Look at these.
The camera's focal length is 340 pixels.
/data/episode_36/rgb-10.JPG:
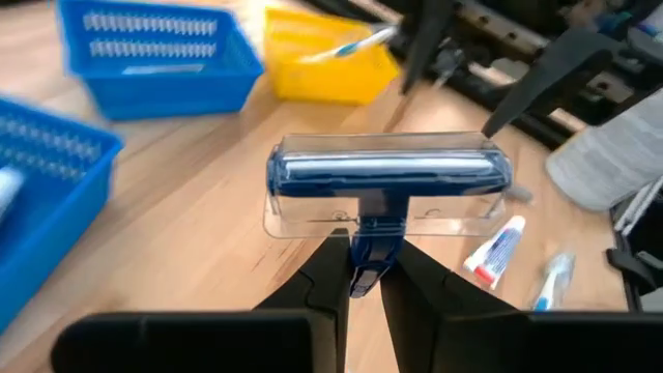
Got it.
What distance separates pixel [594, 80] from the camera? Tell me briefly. 0.200 metres from the camera.
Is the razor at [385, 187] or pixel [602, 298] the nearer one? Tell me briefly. the razor at [385, 187]
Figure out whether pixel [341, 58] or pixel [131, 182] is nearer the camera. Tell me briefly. Closer: pixel [131, 182]
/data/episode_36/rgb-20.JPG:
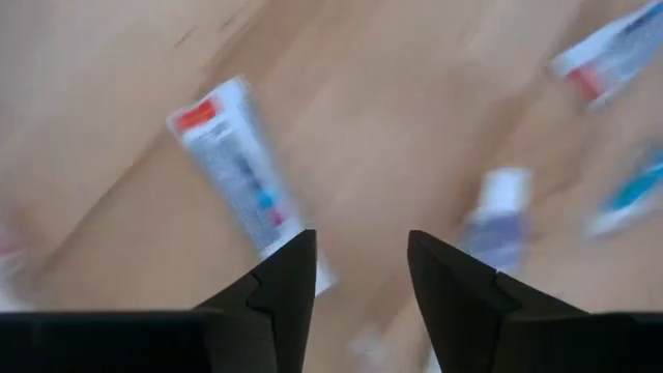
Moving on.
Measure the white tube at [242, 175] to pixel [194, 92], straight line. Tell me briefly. Roughly 0.051 metres in a straight line.
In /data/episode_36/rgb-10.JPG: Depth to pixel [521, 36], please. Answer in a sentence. I'd estimate 0.203 metres.
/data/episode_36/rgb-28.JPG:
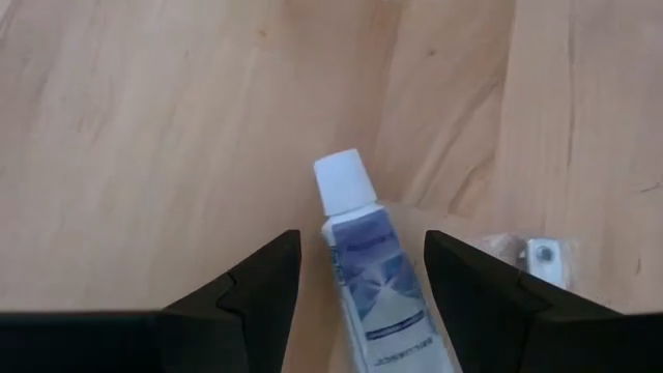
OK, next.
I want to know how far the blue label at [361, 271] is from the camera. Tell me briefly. Depth: 0.100 metres.
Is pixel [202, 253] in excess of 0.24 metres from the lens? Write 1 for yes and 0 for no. 0
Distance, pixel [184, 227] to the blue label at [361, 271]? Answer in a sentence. That's roughly 0.061 metres.
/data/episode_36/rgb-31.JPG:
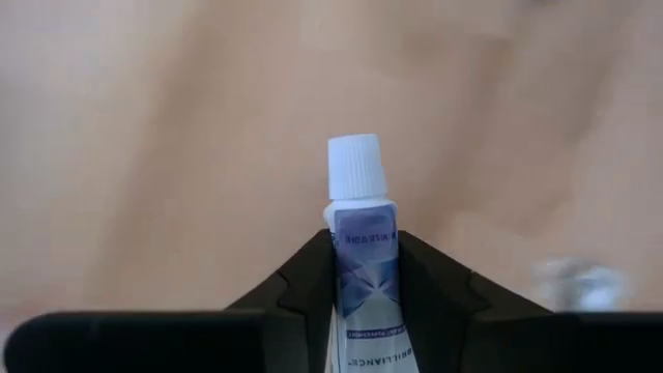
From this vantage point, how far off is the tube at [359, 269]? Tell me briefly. 0.089 metres from the camera.
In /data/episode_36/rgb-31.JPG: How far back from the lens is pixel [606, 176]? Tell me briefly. Close to 0.150 metres.
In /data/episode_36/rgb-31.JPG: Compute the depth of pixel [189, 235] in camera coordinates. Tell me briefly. Close to 0.149 metres.
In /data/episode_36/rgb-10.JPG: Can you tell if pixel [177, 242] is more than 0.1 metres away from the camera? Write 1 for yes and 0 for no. 1
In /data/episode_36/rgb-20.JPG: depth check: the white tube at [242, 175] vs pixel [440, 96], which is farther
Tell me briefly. Farther: pixel [440, 96]
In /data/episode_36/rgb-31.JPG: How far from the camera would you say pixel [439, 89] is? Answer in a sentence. It's about 0.151 metres away.
